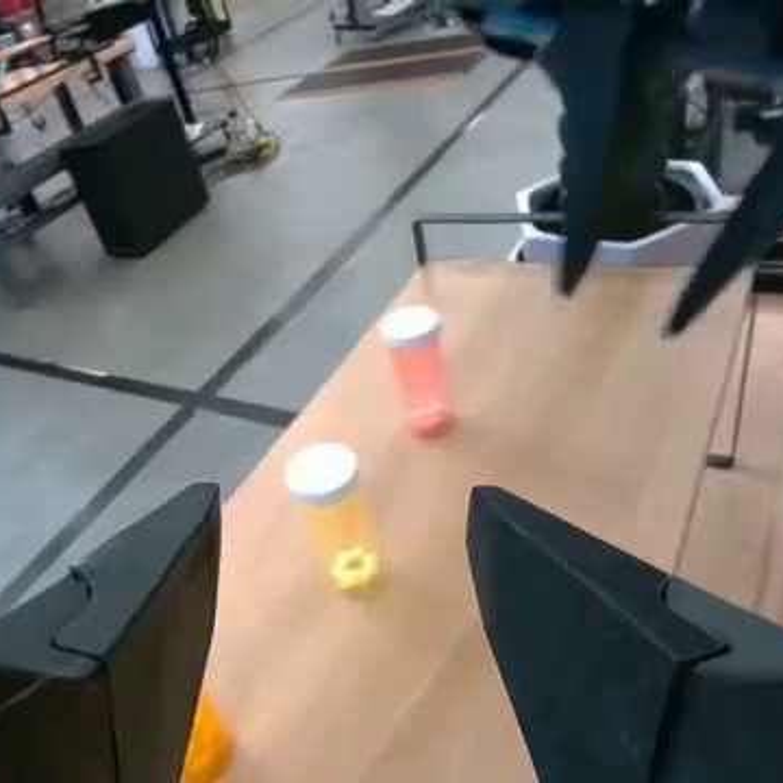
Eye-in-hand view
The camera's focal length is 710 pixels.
To line up with the pink bottle @ x=407, y=327, the gripper must shift right.
The gap between the jaw tips and the yellow bottle @ x=320, y=470 is about 0.150 meters.
